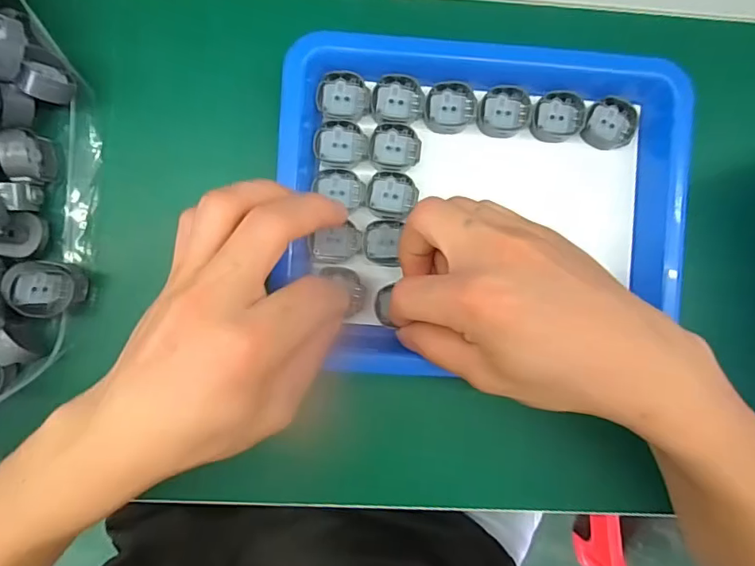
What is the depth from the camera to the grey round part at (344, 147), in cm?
26.9
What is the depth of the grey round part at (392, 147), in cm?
27.1
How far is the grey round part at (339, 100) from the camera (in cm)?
26.9
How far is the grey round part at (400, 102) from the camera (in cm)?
27.0
